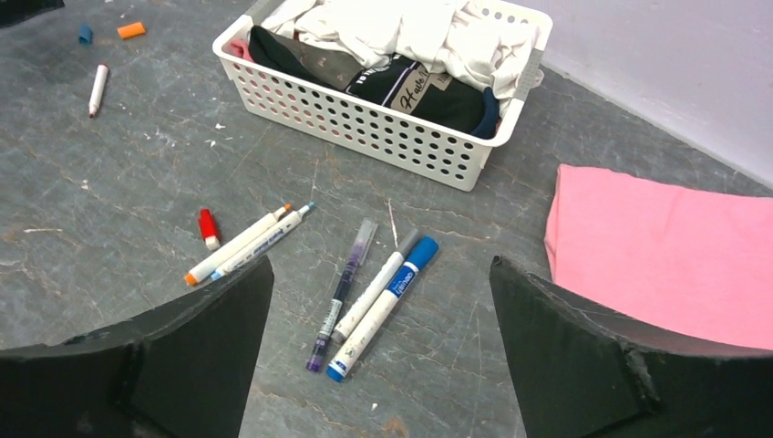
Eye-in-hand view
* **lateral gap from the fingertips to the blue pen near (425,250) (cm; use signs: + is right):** +3.7
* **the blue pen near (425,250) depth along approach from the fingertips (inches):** 4.6
